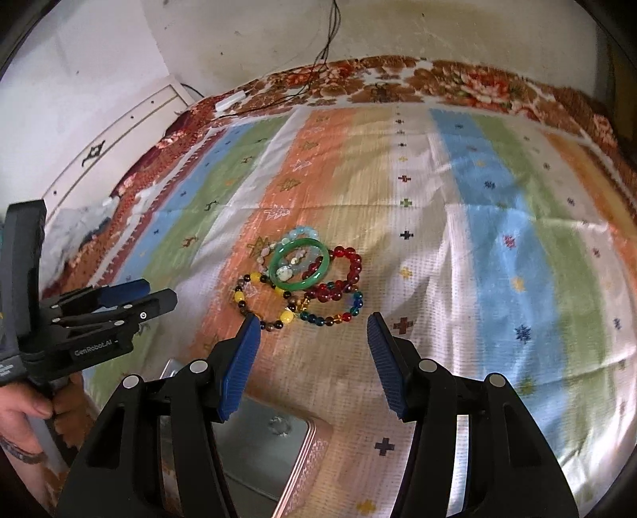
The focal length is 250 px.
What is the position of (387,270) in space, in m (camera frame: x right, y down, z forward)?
(0.076, 0.011, 0.258)

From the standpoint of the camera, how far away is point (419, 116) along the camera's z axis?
0.47 meters

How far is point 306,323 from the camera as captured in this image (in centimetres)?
24.6

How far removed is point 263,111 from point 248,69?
0.41 metres

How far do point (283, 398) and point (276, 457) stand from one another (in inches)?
3.39

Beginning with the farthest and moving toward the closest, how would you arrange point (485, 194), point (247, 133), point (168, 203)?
point (247, 133), point (168, 203), point (485, 194)

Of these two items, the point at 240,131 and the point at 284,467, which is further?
the point at 240,131

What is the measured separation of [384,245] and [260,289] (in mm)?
155

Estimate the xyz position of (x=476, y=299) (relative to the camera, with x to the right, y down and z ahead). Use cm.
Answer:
(16.6, 4.0, 21.4)

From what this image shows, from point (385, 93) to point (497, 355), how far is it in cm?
72.4

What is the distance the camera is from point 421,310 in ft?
0.72

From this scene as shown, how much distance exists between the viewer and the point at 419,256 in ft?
0.84

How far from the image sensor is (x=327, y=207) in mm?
342

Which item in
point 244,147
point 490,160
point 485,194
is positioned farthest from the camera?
point 244,147

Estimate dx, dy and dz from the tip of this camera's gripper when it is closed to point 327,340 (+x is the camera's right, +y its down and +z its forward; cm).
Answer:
(0.8, 4.1, 10.1)

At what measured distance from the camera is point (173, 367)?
17.3 cm

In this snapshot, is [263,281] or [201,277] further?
[201,277]

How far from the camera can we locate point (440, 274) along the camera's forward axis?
0.24 m

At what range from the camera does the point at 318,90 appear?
68.2cm

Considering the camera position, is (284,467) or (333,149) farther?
(333,149)

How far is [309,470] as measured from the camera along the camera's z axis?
125mm

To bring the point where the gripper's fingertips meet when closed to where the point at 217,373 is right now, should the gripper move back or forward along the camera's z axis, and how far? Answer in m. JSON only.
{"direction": "back", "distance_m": 0.059}

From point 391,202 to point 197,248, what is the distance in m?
0.30

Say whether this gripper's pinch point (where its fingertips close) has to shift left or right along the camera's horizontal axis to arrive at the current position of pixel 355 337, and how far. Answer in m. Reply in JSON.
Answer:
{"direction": "right", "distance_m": 0.036}

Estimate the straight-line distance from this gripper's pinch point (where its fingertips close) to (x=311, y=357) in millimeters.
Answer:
108

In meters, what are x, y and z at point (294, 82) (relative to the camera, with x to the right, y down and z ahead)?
(-0.091, -0.698, 0.770)

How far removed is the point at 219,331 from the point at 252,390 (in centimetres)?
8.4
